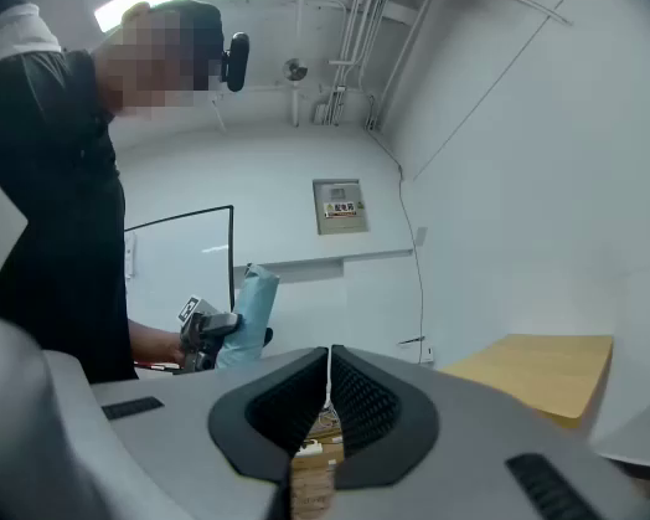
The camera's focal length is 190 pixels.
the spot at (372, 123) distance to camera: 182.4 centimeters
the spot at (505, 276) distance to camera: 82.6 centimeters
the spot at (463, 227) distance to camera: 111.7 centimeters
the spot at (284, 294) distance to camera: 151.1 centimeters
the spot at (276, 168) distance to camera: 167.3 centimeters
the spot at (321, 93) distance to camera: 151.0 centimeters
